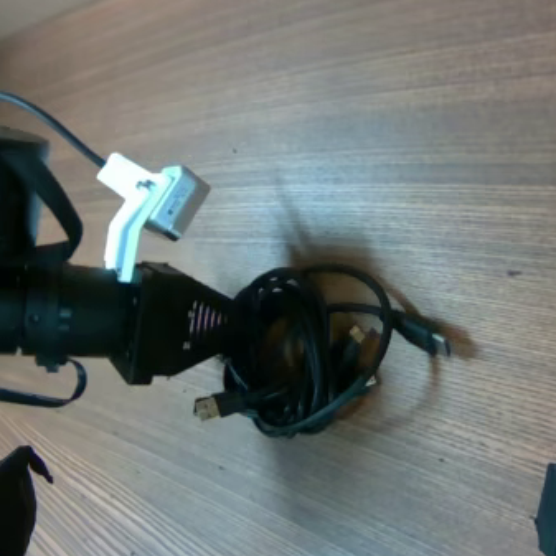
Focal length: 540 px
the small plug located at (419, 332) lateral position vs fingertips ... 7.3cm to the right
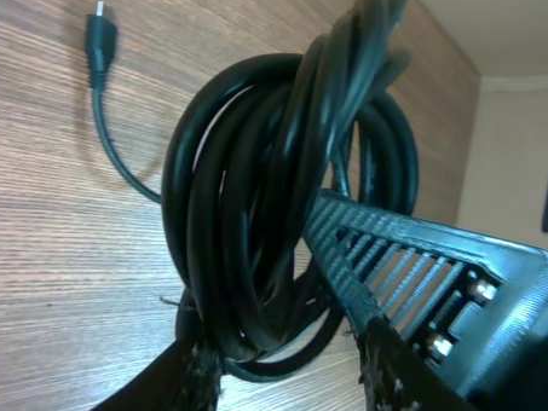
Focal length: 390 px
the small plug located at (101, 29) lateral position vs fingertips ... 12.3cm to the left
